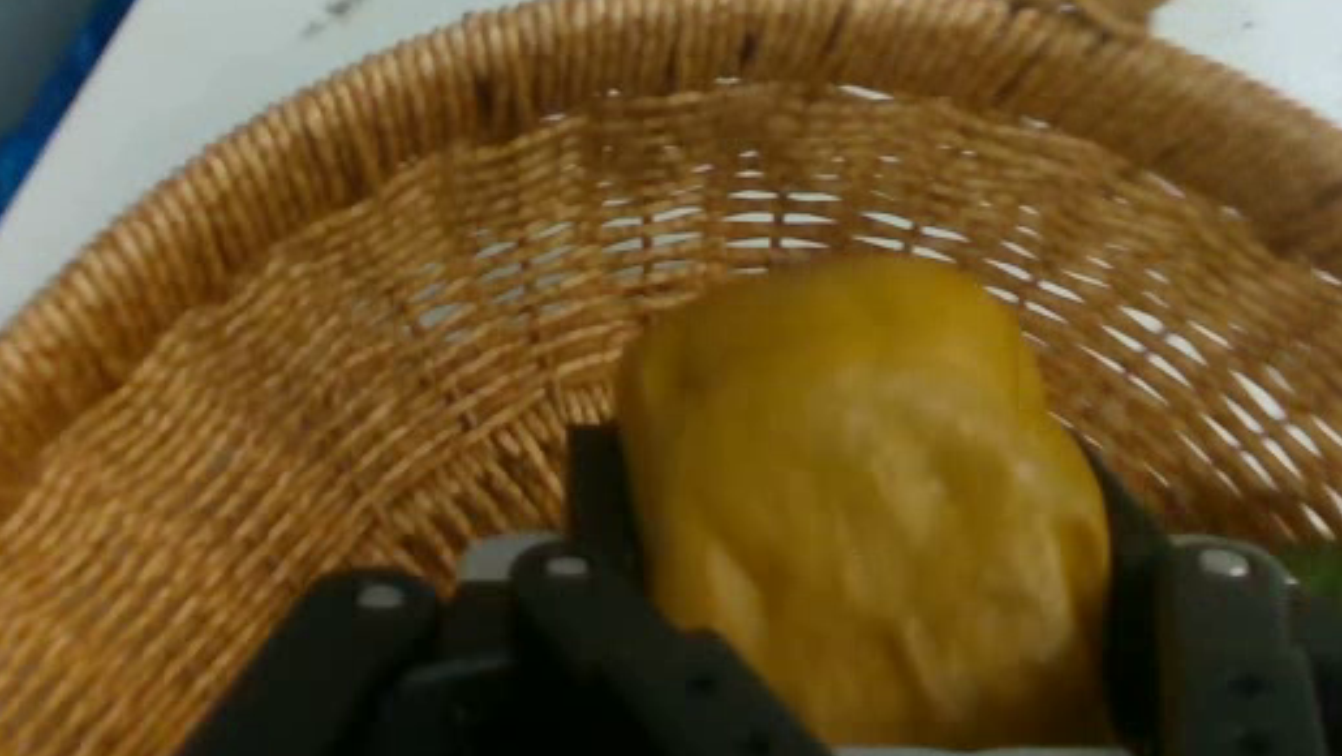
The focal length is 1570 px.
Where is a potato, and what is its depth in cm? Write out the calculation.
Position in the image: (871, 496)
Endpoints: (639, 518), (1100, 491)
Size in pixels = √((1100 − 639)² + (518 − 491)²) = 462 px
Real size ≈ 4.4 cm
Depth = focal length × real size ÷ size in pixels = 1570 × 4.4 ÷ 462 = 15.0 cm
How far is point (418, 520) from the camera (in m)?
0.269
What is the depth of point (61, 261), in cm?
30.8
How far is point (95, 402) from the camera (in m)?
0.230
